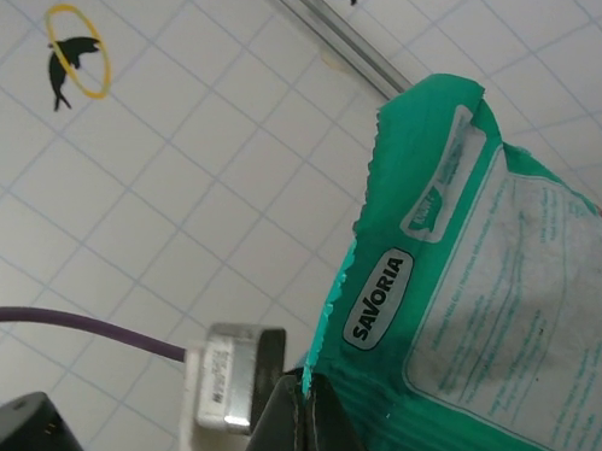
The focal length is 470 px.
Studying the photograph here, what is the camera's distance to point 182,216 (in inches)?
22.86

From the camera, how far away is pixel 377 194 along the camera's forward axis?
0.424 feet

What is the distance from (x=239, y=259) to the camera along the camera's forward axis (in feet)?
1.97

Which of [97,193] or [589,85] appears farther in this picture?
[97,193]

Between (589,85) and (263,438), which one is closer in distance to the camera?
(263,438)

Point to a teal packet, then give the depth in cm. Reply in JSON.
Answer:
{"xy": [507, 337], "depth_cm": 13.3}

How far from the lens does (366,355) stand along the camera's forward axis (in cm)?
11.9

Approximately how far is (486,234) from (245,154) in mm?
489

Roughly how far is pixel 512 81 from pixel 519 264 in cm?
45.8

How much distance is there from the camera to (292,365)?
621 millimetres

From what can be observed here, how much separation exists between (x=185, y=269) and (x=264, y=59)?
289mm

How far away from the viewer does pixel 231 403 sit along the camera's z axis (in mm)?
181

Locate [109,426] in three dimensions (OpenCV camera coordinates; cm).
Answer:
(-22.8, 23.8, 55.1)

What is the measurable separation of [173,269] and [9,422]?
15.50 inches

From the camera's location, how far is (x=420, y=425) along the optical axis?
118 millimetres

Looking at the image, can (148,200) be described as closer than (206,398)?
No

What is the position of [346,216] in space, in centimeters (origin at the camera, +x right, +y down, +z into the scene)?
(6.2, -1.2, 64.7)

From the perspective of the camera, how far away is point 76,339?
21.35 inches
